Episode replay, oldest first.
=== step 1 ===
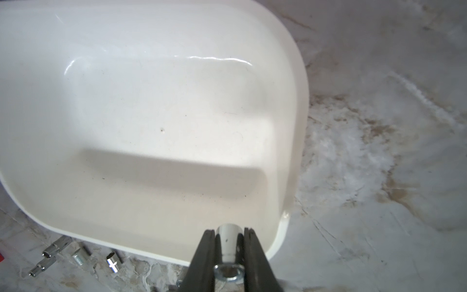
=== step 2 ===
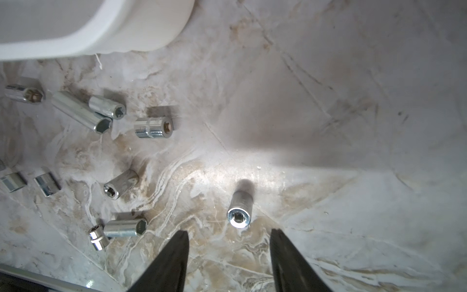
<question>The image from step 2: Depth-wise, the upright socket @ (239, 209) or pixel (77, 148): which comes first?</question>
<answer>The closer one is the upright socket @ (239, 209).</answer>
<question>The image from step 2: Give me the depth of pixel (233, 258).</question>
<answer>Approximately 17.3 centimetres.</answer>
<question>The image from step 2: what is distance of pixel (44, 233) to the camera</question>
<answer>Its depth is about 25.0 centimetres.</answer>
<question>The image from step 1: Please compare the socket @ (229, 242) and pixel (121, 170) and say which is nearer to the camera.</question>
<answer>That would be the socket @ (229, 242).</answer>
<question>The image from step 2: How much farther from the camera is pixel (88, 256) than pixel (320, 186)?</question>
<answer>Approximately 11.3 centimetres.</answer>
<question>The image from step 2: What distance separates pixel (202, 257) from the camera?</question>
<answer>18.4 centimetres.</answer>
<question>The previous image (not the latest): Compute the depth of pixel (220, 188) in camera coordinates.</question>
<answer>Roughly 17.6 centimetres.</answer>
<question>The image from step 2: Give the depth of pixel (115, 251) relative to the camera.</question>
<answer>I'd say 22.0 centimetres.</answer>
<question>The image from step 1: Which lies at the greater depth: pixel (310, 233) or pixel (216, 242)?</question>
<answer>Pixel (310, 233) is more distant.</answer>
